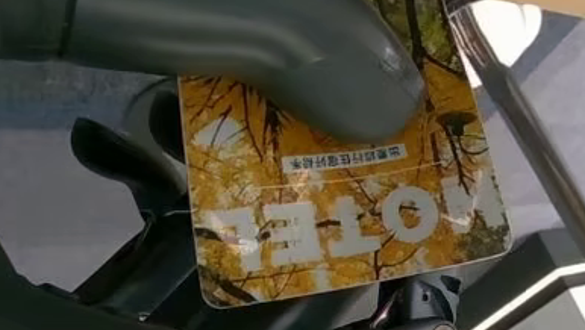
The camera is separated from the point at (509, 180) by 2.5 meters.
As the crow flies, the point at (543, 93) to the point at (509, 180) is 0.6 meters.
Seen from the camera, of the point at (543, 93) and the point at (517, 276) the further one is the point at (517, 276).
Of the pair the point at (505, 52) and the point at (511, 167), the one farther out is the point at (511, 167).
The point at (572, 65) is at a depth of 1.8 meters.
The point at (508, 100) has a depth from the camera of 1.4 meters.
